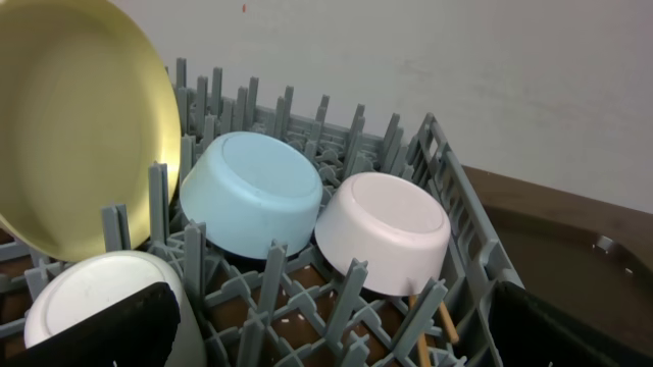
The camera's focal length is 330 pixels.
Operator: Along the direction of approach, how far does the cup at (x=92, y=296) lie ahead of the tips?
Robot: About 3.2cm.
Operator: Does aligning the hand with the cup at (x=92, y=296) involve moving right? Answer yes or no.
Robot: No.
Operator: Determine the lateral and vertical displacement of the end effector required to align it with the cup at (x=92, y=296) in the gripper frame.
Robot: 9.9cm left and 3.1cm down.
